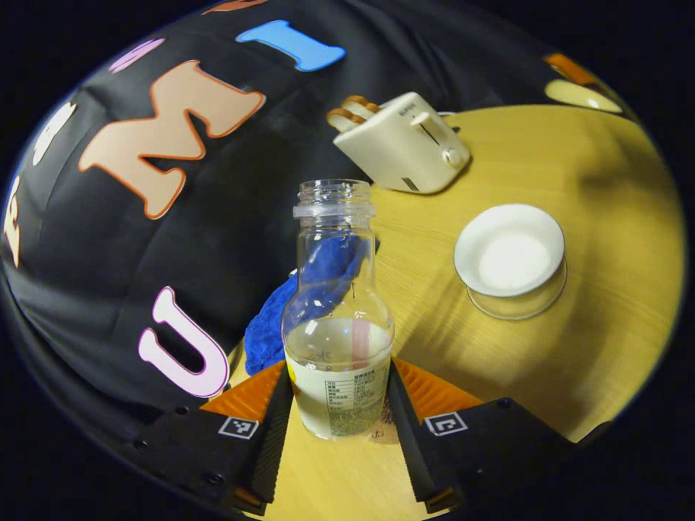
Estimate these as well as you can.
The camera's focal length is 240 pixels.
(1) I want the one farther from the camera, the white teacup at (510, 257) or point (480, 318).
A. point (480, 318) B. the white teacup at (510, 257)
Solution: A
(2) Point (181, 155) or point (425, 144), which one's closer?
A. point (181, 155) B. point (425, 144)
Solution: B
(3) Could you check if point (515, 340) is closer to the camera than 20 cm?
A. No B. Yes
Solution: B
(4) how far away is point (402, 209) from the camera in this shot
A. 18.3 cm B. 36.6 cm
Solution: B
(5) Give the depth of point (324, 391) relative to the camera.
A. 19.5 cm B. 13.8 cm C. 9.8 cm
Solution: C
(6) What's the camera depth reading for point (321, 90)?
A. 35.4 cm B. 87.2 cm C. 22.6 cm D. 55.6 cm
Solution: A
